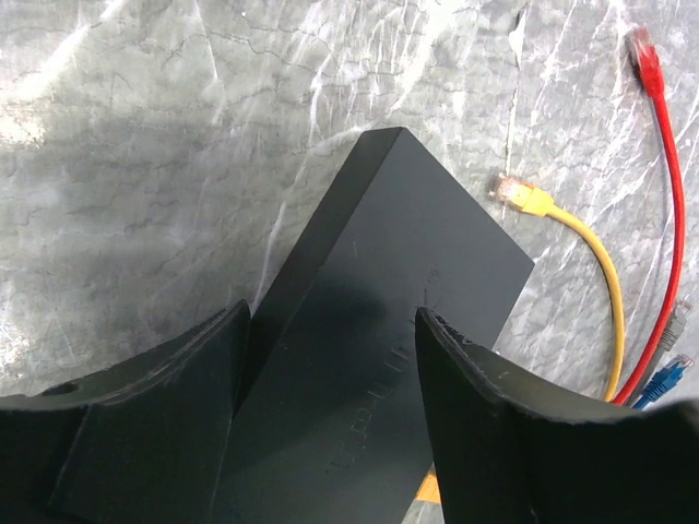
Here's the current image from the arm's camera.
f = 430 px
**If a tracker's offset is estimated x minus true x (rightward positive), and it put the estimate on the yellow plug @ column 513, row 191 when the truth was the red plug @ column 641, row 48, is the offset positive or negative?**
negative

**Cutting the photo along a vertical line between the red plug @ column 641, row 48 and the yellow plug @ column 513, row 191, which half, left or right, would the yellow plug @ column 513, row 191 end up in?**
left

